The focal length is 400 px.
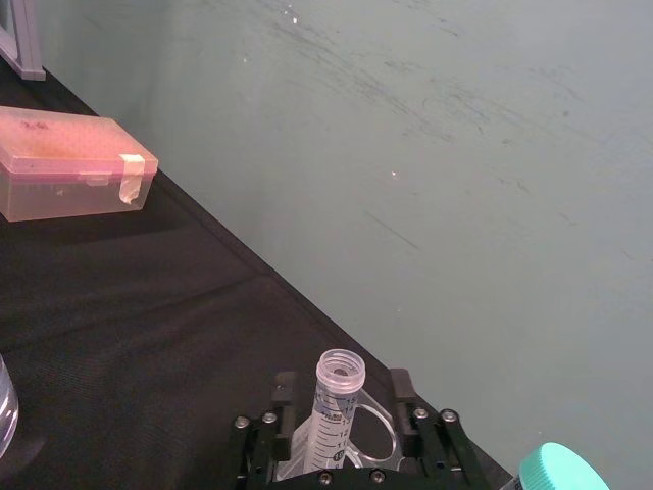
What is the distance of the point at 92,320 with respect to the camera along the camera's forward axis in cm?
26.3

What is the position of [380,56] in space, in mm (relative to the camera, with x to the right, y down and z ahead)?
(90, -310, 655)

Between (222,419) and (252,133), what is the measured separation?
0.660 metres

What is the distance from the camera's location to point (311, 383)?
12.12 inches

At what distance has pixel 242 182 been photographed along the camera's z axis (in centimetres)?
85.3

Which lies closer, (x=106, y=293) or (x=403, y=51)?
(x=106, y=293)

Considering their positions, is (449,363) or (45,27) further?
(45,27)

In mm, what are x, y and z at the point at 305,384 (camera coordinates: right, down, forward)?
(-15, 105, 304)

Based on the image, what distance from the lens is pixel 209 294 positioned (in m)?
0.335

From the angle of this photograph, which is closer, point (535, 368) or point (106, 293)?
point (106, 293)

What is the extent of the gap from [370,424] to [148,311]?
184 mm

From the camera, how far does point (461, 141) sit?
616 millimetres

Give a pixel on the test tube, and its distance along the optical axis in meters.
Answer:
(337, 403), 0.149 meters

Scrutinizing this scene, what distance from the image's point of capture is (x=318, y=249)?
0.791m

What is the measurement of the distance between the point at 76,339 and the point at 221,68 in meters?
0.712

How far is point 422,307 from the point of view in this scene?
705 millimetres

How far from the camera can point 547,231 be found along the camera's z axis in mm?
578

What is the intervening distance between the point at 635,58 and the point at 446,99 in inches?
9.11
